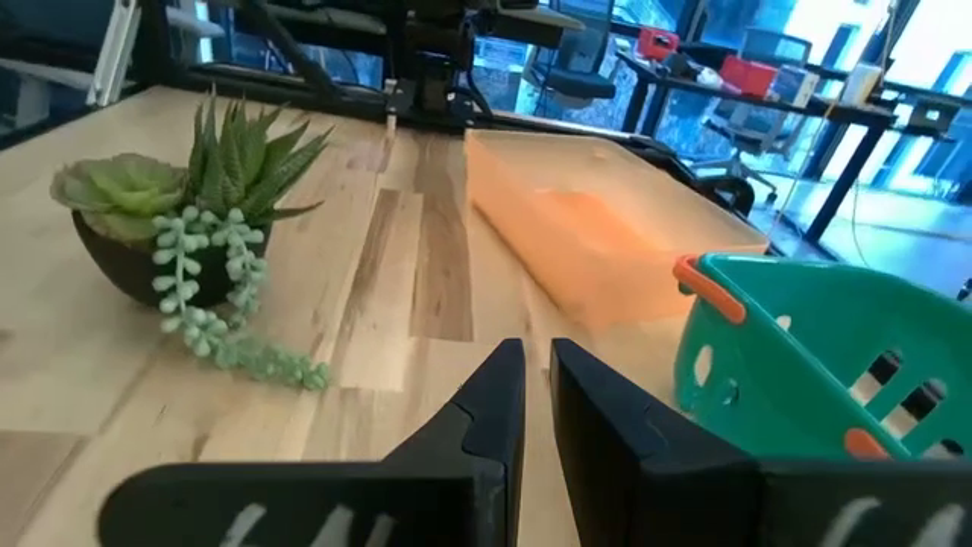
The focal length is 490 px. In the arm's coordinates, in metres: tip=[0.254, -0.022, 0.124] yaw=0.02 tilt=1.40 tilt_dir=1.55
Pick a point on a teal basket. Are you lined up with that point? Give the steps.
Teal basket: pixel (754, 347)
Spot straight below the gripper: below the image
Offset right in the image ≈ 0.123 m
Offset up in the image ≈ 0.095 m
Image right, in the arm's axes = (cos(yaw), sin(yaw)) = (cos(0.02), sin(0.02)) = (1.000, 0.020)
Image up, in the arm's axes = (-sin(yaw), cos(yaw)) = (-0.020, 1.000)
Move = offset right · image right + offset up · image up = 0.123 · (1.000, 0.020) + 0.095 · (-0.020, 1.000) = (0.121, 0.097) m
Target = tip + move = (0.254, -0.022) + (0.121, 0.097) = (0.375, 0.075) m
Distance to move = √(0.121² + 0.097²) = 0.155 m
Lined up (within 0.02 m)? 0.155 ≥ 0.02, so no
